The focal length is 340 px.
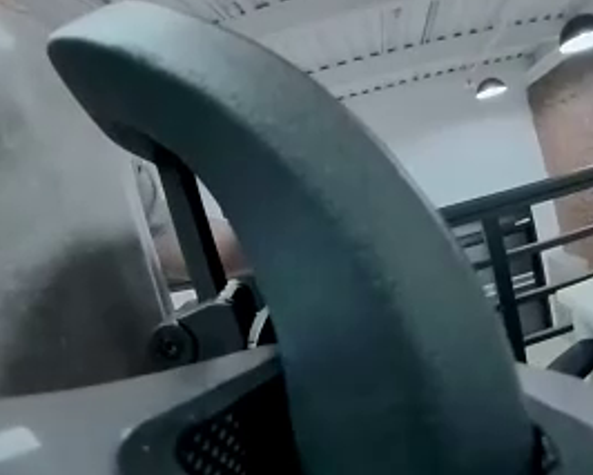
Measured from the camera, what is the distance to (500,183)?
5.161 metres

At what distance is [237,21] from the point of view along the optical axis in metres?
2.830

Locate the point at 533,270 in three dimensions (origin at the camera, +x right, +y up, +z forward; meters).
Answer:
(5.003, -0.880, 6.095)

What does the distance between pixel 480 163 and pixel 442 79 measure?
1668mm

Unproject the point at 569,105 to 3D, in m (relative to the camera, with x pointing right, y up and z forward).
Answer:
(4.435, 2.087, 4.066)

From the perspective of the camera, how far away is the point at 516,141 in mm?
4914

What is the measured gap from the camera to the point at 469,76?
4.758 meters

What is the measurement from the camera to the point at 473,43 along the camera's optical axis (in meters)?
3.888

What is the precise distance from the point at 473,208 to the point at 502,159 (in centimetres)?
514.9

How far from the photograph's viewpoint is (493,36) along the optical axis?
11.521 feet

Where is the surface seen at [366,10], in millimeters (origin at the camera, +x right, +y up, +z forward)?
(565, 2060, 2577)

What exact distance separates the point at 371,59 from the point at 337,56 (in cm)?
52.9

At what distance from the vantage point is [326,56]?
4120mm

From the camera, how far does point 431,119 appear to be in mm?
5218

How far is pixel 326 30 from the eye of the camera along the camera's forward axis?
3.387 m
